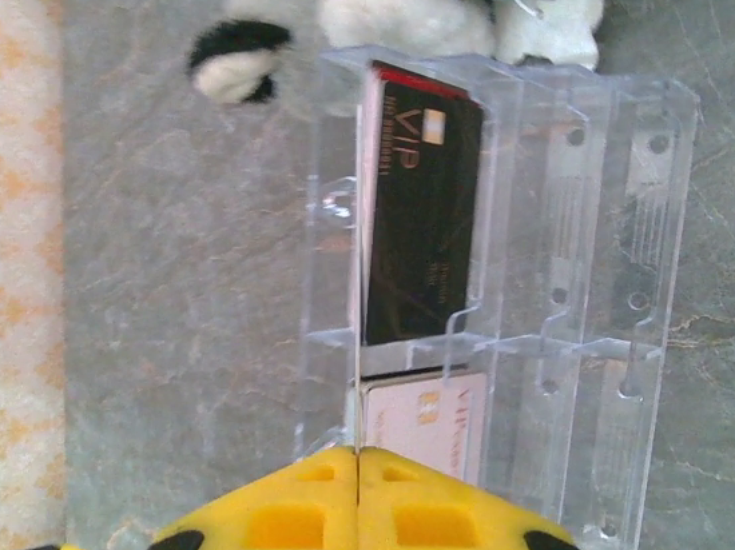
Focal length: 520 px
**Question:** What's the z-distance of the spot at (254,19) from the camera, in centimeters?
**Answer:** It's roughly 20.1 centimeters from the lens.

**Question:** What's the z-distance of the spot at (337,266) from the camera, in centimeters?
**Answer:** It's roughly 30.7 centimeters from the lens.

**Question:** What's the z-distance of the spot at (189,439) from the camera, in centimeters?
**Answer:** It's roughly 41.3 centimeters from the lens.

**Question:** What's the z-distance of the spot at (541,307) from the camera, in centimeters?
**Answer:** It's roughly 23.4 centimeters from the lens.

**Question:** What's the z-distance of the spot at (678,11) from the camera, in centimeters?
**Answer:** It's roughly 19.7 centimeters from the lens.

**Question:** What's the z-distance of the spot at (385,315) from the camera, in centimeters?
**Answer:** It's roughly 17.5 centimeters from the lens.

